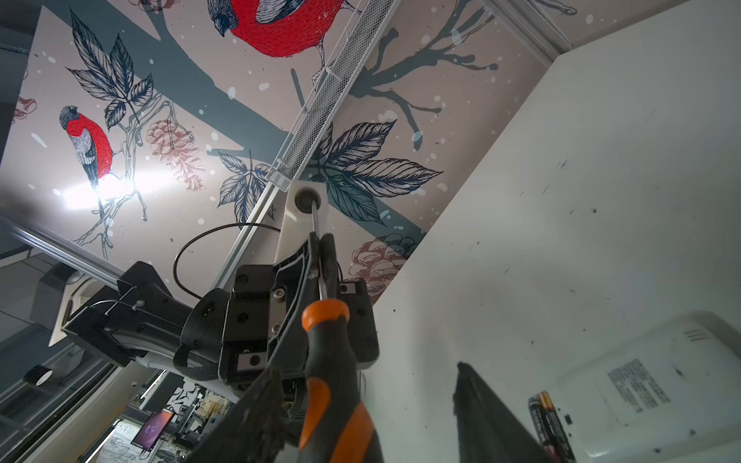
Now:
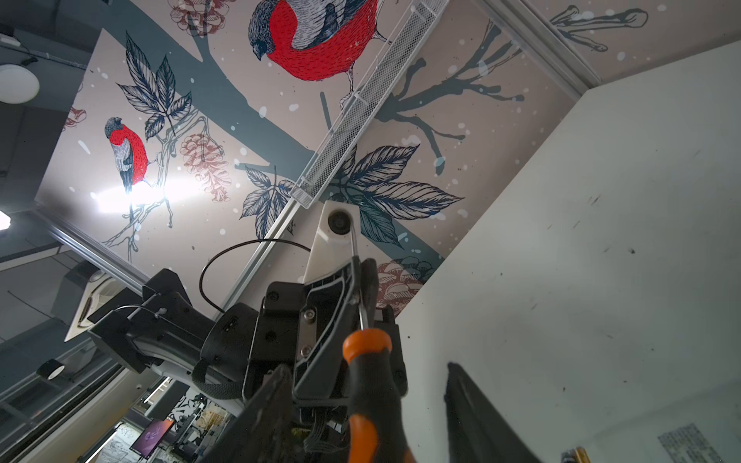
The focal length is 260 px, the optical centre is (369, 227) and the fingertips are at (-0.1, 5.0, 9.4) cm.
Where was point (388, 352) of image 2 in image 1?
[345, 319]
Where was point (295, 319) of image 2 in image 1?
[266, 299]
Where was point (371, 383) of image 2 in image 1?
[327, 348]
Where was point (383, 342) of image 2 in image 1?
[340, 310]
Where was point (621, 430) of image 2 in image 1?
[578, 372]
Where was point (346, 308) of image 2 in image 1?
[306, 282]
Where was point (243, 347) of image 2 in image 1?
[220, 330]
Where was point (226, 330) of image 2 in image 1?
[204, 315]
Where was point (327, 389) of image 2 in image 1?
[300, 362]
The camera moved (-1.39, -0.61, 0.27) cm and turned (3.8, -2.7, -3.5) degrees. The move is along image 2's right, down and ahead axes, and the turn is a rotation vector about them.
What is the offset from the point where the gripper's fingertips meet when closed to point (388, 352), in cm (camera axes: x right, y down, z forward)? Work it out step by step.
Same point in image 1: (345, 319)
Lens distortion: small
Without the rotation = (345, 319) rotated by (-3.8, 2.7, 3.5) degrees = (351, 337)
Shift in x = 351 - 388 = -37 px
Pixels from centre = 351 - 369 = -18 px
Depth = (focal length · move right - pixels from centre · move ahead) / shift = (260 · (-1.39) - (-18) · 0.27) / (-37) = (-361.4 - (-4.86)) / (-37) = -356.54 / (-37) = 9.6 cm
Right of the camera ≈ 0.7 cm
Down from the camera ≈ 4.3 cm
From the fingertips = (right, down, depth) - fingertips = (0.7, 4.3, 9.6) - (-0.1, 5.0, 9.4) = (0.8, -0.7, 0.2) cm
Between the fingers? yes
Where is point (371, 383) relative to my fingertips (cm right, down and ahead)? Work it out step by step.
Same point in image 1: (327, 348)
Lens distortion: small
Without the rotation = (327, 348) rotated by (-3.8, 2.7, 3.5) degrees = (330, 366)
Shift in x = 330 - 371 = -41 px
Pixels from centre = 330 - 369 = -39 px
Depth = (focal length · move right - pixels from centre · move ahead) / shift = (260 · (-1.39) - (-39) · 0.27) / (-41) = (-361.4 - (-10.53)) / (-41) = -350.87 / (-41) = 8.6 cm
Right of the camera ≈ 0.1 cm
Down from the camera ≈ 4.8 cm
From the fingertips = (right, down, depth) - fingertips = (0.1, 4.8, 8.6) - (-0.1, 5.0, 9.4) = (0.2, -0.2, -0.8) cm
Between the fingers? yes
